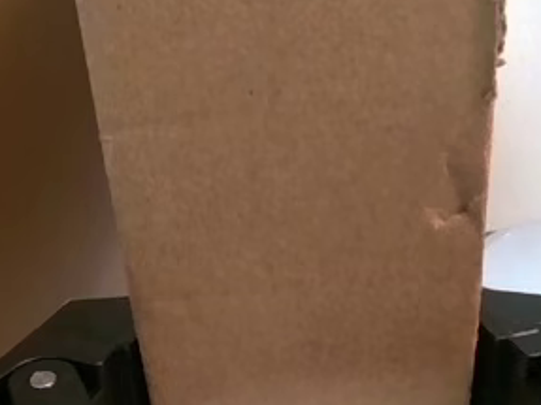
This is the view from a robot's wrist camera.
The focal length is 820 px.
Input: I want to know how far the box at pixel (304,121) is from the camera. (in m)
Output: 0.116
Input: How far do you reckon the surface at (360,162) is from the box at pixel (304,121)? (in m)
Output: 0.010
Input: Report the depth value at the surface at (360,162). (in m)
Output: 0.118
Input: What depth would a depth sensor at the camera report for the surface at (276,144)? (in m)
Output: 0.117
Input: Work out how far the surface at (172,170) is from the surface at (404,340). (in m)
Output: 0.045
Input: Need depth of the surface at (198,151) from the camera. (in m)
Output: 0.117
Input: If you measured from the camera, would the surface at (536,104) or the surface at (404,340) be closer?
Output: surface at (404,340)
